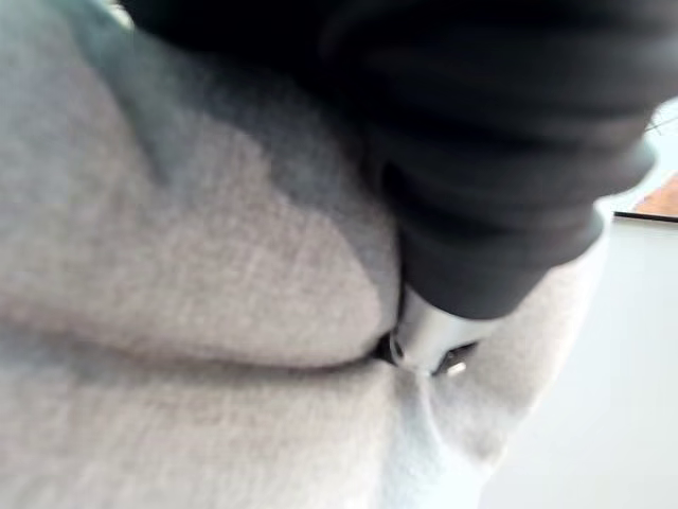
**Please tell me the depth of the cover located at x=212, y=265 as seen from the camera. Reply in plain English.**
The cover located at x=212, y=265 appears at a camera distance of 6.3cm.

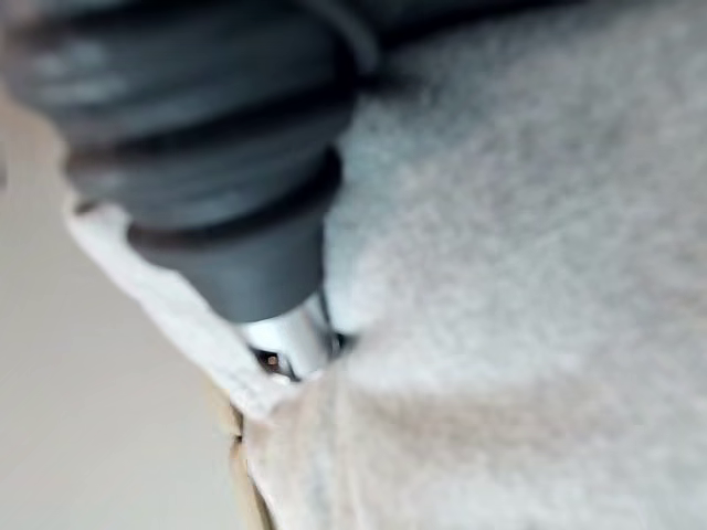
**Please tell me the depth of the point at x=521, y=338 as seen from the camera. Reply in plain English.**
The point at x=521, y=338 appears at a camera distance of 6.6cm.

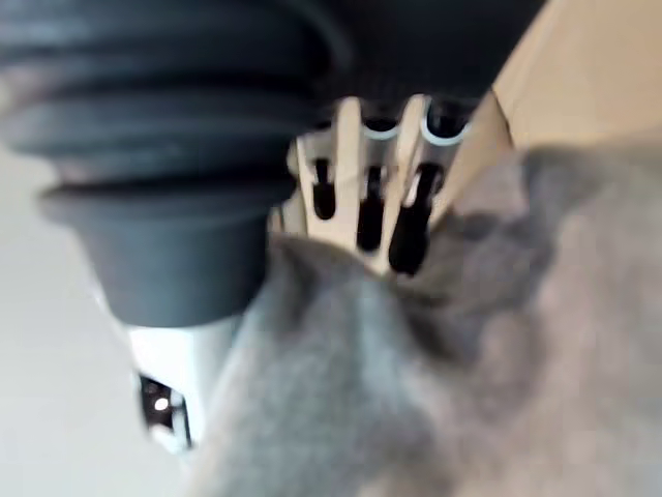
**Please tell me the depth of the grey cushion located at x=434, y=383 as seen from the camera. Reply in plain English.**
The grey cushion located at x=434, y=383 appears at a camera distance of 7.7cm.

